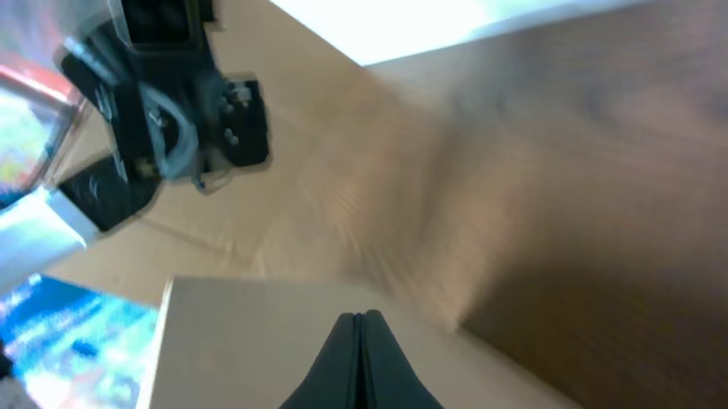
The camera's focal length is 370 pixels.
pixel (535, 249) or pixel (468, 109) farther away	Pixel (468, 109).
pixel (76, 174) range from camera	11.7 in.
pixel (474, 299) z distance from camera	12.3 in.
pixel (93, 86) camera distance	11.4 in.
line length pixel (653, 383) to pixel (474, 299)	5.3 in.
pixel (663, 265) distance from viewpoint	8.2 in.
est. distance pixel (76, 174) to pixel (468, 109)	15.5 in.
